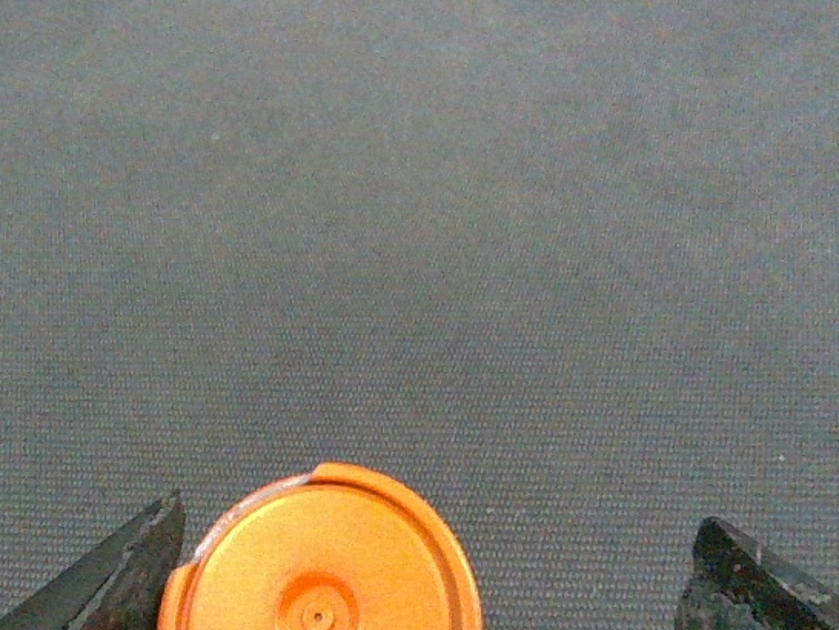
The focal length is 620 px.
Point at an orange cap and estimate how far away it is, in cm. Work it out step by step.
Position in the image: (321, 612)
Endpoints: (163, 598), (478, 598)
Apparent size = 478 - 163 = 315 px
Physical size ≈ 4.3 cm
Depth = focal length * physical size / apparent size = 620 * 4.3 / 315 = 8.5 cm
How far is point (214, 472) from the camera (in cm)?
18.5
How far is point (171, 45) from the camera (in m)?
0.320
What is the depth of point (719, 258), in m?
0.226
